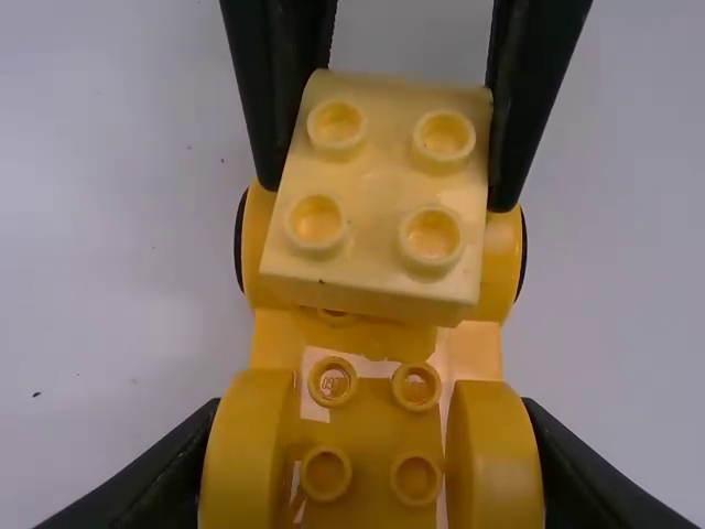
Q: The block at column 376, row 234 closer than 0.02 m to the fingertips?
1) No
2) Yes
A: 1) No
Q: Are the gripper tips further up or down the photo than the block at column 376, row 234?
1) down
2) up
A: 1) down
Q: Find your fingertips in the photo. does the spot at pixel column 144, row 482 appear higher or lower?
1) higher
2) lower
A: 2) lower
